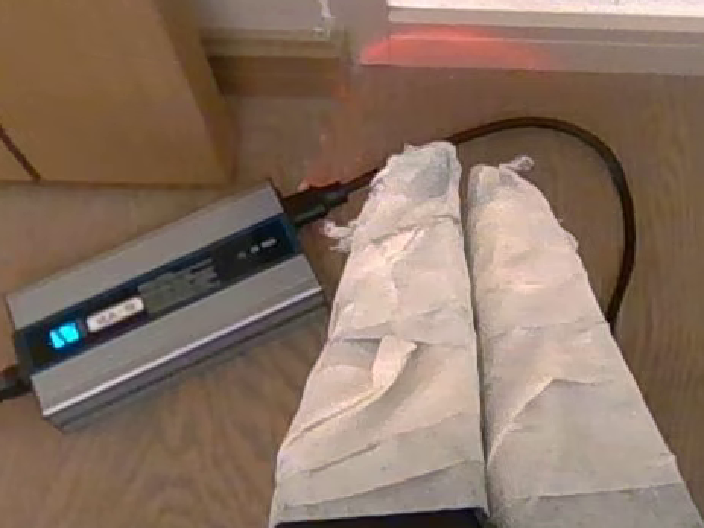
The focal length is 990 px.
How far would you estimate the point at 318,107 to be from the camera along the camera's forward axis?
86.9 centimetres

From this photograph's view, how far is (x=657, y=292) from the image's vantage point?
78.0cm

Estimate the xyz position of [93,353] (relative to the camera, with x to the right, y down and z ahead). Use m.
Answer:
(-0.193, 0.066, 0.739)

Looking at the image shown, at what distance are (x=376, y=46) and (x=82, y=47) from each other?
0.965ft

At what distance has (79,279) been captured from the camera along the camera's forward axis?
0.764 meters

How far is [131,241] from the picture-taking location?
77.2cm

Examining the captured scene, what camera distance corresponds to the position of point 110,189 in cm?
85.0

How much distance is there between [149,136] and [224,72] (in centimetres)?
13.5

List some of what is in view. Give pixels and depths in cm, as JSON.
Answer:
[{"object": "charger", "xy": [164, 306], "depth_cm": 75.1}]

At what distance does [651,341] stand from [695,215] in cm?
11.7

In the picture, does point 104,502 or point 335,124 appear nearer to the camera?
point 104,502

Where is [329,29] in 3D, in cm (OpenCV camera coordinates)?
(-2.0, -19.7, 82.1)

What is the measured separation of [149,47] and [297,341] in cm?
26.5

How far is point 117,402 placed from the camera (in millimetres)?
758

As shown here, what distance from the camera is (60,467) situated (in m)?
0.766

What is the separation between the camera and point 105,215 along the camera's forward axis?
0.844 m
